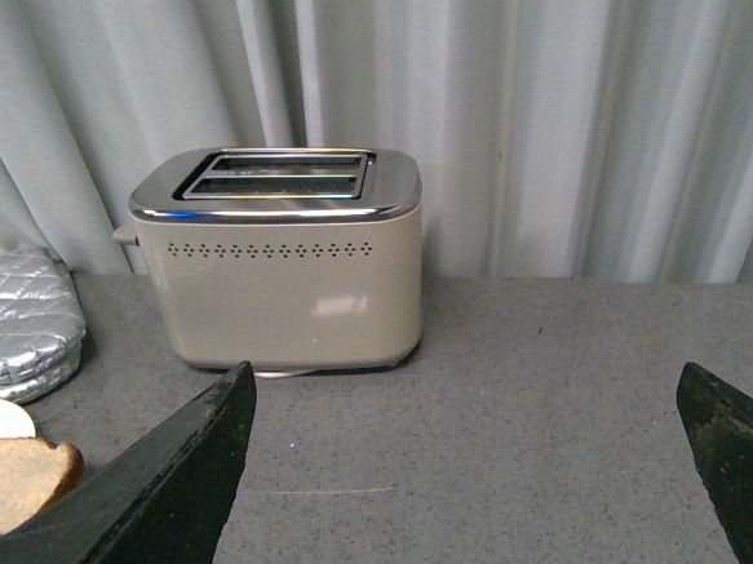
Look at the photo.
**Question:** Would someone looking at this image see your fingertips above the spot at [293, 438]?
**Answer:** yes

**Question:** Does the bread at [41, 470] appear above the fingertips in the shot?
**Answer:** no

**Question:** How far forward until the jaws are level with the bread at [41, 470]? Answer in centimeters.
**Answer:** 15.3 centimeters

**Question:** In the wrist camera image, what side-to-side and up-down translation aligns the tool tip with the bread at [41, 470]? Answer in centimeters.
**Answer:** 26.4 centimeters to the left, 23.0 centimeters down

